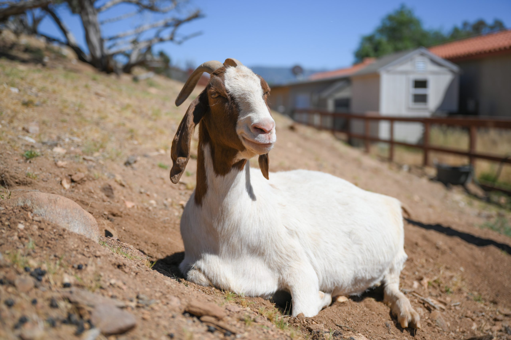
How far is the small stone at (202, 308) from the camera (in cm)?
205.1
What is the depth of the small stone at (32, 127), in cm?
492.2
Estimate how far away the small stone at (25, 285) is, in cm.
171.6
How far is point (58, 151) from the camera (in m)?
4.645
